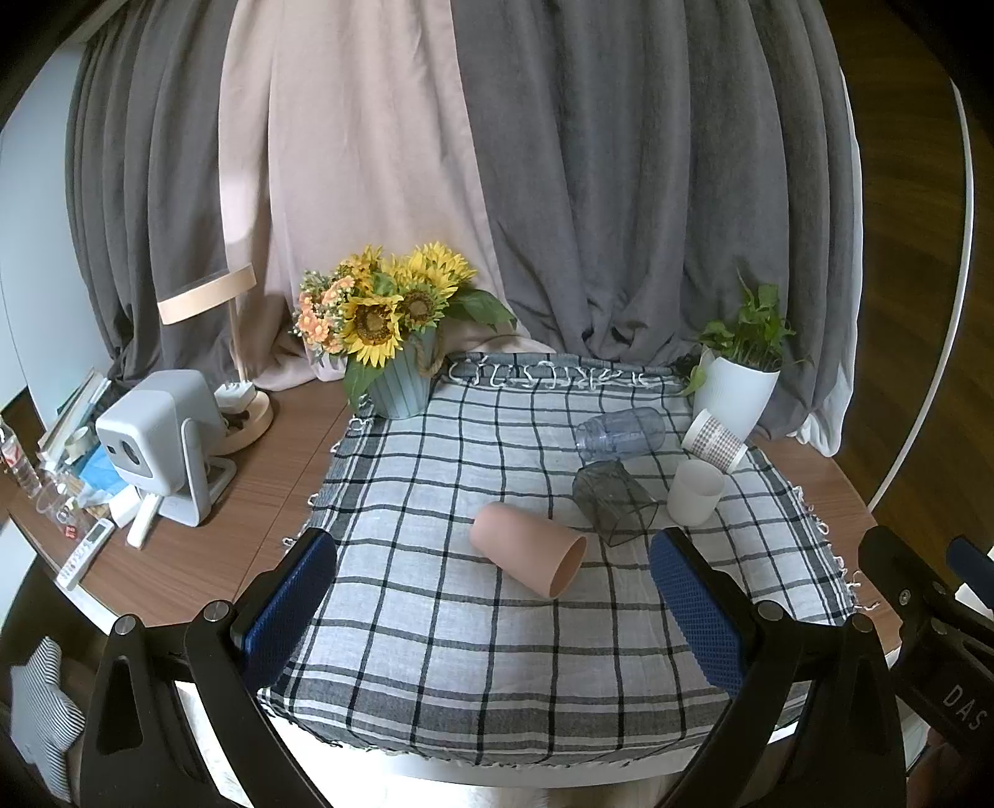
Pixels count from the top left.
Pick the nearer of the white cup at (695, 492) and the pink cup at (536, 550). pink cup
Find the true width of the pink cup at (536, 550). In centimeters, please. 6.4
